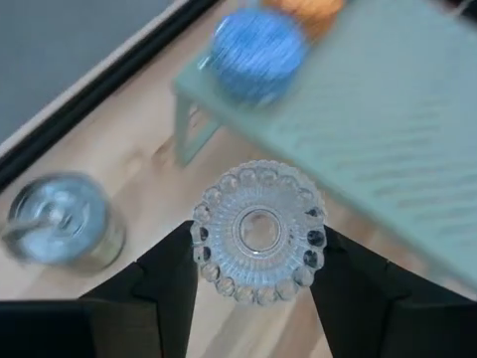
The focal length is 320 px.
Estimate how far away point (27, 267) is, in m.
0.318
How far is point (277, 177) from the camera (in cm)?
9.3
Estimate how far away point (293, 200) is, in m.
0.091
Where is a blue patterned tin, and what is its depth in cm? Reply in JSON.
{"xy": [259, 46], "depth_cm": 20.9}
